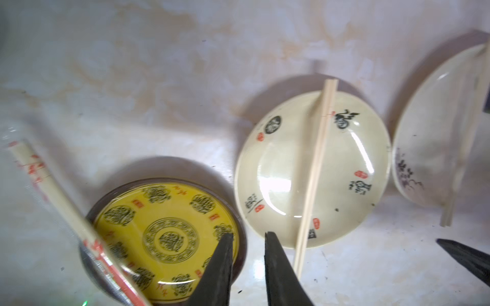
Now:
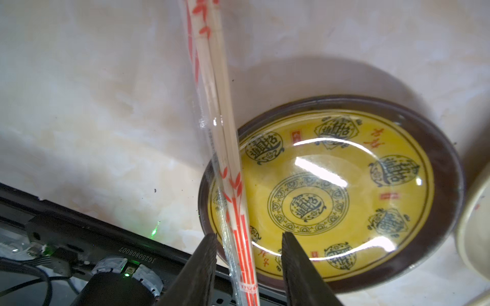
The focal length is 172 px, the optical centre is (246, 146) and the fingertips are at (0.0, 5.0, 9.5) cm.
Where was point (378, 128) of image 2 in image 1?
[174, 186]
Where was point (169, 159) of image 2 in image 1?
[63, 242]
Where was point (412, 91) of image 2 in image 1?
[188, 159]
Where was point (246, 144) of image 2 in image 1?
[102, 218]
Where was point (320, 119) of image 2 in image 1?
[141, 191]
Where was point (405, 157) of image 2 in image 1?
[202, 195]
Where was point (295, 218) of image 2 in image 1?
[168, 251]
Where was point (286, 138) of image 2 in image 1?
[131, 205]
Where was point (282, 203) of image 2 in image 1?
[154, 245]
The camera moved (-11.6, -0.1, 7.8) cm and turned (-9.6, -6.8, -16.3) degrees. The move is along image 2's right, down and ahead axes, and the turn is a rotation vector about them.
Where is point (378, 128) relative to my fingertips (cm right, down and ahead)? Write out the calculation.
In image 1: (174, 186)
Lens distortion: small
With the camera's turn undone = (174, 186) rotated by (9.6, 6.8, 16.3) degrees = (194, 138)
Disparity in x = 194 - 378 = -184 px
Pixels from centre = 194 - 246 = -52 px
Depth = (focal length * move right - pixels from centre * move ahead) / disparity = (172 * (-11.6) - (-52) * 7.8) / (-184) = (-1995.2 - (-405.6)) / (-184) = -1589.6 / (-184) = 8.6 cm
Right of the camera = (x - centre x) * depth / focal length = (378 - 246) * 8.6 / 172 = 6.6 cm
Down from the camera = (y - centre y) * depth / focal length = (128 - 146) * 8.6 / 172 = -0.9 cm
Offset = (right, down, depth) - fingertips = (6.6, -0.9, 8.6) - (0.0, 5.0, 9.5) = (6.6, -5.9, -0.9) cm
Would the fingertips close on that exact spot? no
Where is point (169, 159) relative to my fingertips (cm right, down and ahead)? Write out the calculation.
In image 1: (63, 242)
Lens distortion: small
With the camera's turn undone = (63, 242) rotated by (9.6, 6.8, 16.3) degrees = (97, 157)
Disparity in x = 97 - 169 = -72 px
Pixels from centre = 97 - 246 = -149 px
Depth = (focal length * move right - pixels from centre * move ahead) / disparity = (172 * (-11.6) - (-149) * 7.8) / (-72) = (-1995.2 - (-1162.2)) / (-72) = -833 / (-72) = 11.6 cm
Right of the camera = (x - centre x) * depth / focal length = (169 - 246) * 11.6 / 172 = -5.2 cm
Down from the camera = (y - centre y) * depth / focal length = (159 - 146) * 11.6 / 172 = 0.9 cm
Offset = (right, down, depth) - fingertips = (-5.2, 0.9, 11.6) - (0.0, 5.0, 9.5) = (-5.2, -4.1, 2.1) cm
Would the fingertips close on that exact spot? no
